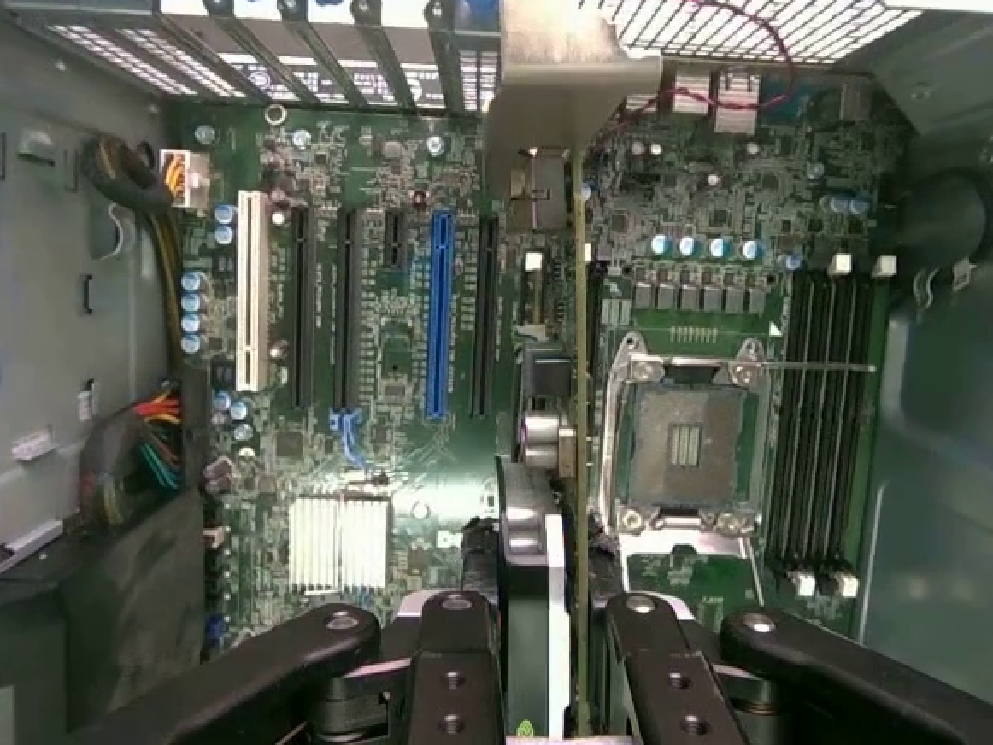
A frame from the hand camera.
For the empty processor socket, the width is 4.8 cm.
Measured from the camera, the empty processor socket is 31.2 cm away.
